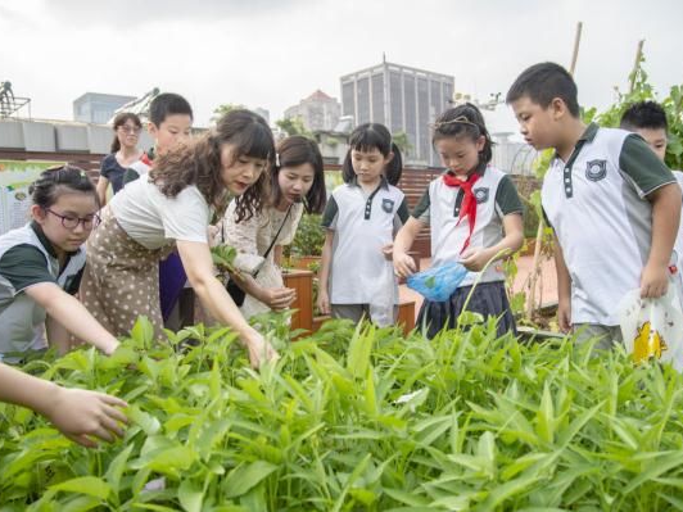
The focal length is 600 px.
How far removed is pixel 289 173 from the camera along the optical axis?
105 inches

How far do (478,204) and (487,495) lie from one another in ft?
6.70

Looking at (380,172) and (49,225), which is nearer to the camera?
(49,225)

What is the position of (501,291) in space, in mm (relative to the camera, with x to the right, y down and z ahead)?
(713, 160, 2670)

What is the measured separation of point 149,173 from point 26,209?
12.8 ft

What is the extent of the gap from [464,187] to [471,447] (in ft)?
6.09

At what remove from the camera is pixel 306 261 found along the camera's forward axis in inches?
239

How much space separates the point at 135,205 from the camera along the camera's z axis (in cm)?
218

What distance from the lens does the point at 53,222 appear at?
2.03 meters

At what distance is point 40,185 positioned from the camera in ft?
6.76

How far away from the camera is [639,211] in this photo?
82.4 inches

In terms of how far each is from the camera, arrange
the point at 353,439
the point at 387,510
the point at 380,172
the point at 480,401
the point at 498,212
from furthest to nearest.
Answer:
the point at 380,172
the point at 498,212
the point at 480,401
the point at 353,439
the point at 387,510

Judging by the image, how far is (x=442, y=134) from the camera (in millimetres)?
2624

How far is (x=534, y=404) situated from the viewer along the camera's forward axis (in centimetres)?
112

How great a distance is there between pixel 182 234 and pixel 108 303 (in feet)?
1.98

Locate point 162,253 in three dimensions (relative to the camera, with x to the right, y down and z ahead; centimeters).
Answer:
(-71, -1, 239)

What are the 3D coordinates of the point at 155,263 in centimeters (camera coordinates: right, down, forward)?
(-74, 3, 241)

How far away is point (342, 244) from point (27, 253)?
1.59 m

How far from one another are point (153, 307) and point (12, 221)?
3644 millimetres

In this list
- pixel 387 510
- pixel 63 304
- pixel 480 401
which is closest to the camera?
pixel 387 510

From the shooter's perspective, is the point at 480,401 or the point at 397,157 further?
the point at 397,157

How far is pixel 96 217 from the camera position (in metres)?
2.51

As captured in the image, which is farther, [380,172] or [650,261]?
[380,172]
